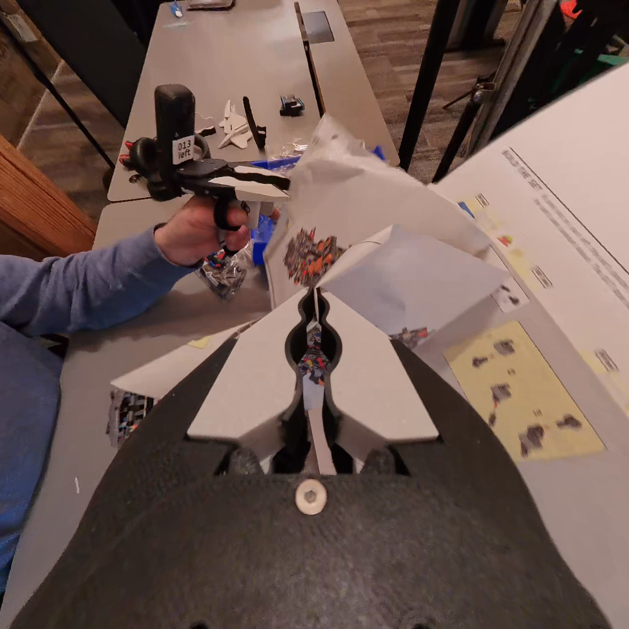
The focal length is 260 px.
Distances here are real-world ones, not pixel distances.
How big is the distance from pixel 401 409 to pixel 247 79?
116.9cm

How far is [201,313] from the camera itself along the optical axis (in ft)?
1.727

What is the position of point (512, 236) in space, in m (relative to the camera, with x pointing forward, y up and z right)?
(0.191, 0.056, 0.143)

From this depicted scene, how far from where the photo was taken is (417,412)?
0.070 metres

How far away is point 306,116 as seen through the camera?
2.569ft

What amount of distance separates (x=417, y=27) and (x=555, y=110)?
358.4cm

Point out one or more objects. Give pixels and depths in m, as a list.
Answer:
- printed sheet [544, 238]: 0.181 m
- parts bag [224, 272]: 0.541 m
- grey table [136, 340]: 0.508 m

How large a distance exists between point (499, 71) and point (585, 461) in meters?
0.679

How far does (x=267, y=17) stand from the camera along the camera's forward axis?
41.87 inches

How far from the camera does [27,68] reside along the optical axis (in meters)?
2.255

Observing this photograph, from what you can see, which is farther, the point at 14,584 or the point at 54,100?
the point at 54,100

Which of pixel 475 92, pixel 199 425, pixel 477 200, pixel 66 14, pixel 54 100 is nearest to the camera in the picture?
pixel 199 425

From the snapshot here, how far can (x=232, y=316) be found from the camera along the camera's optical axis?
0.522 metres

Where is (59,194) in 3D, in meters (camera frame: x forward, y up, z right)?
(0.680, 0.310, -0.658)

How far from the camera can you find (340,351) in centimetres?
9.1

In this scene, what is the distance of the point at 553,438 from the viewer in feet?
0.535

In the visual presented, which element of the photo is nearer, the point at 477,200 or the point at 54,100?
the point at 477,200

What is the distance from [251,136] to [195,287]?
49.3 centimetres
